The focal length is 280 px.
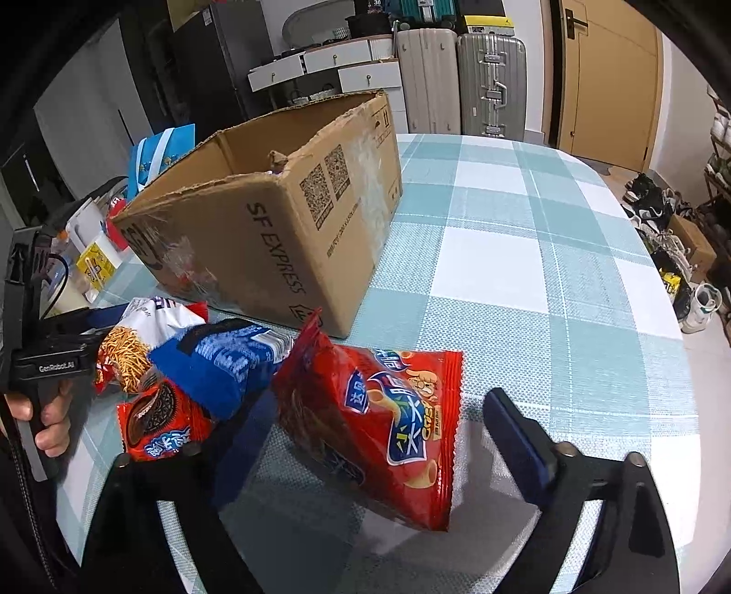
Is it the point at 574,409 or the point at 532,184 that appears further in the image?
the point at 532,184

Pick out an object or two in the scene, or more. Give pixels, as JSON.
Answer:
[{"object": "red chip bag", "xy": [389, 434]}]

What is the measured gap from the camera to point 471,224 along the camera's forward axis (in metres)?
0.234

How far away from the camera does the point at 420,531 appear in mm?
105

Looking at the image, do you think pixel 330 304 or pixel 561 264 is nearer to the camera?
pixel 330 304

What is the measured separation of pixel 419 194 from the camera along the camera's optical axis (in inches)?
10.93

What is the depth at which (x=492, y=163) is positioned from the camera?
316 millimetres

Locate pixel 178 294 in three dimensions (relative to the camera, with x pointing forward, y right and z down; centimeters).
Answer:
(21.9, -19.3, -2.1)

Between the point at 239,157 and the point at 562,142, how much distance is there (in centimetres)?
217.2

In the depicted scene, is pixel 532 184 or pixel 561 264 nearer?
pixel 561 264

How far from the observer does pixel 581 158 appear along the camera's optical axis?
1.440m

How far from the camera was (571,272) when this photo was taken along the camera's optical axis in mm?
185

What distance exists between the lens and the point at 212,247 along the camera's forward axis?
0.134 meters

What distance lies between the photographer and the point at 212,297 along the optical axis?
194 millimetres

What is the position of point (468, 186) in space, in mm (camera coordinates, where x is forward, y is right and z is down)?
(279, 100, -146)

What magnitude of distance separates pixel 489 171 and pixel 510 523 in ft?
1.176

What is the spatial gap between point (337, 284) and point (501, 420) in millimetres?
104

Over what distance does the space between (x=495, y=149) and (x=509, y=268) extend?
0.921 feet
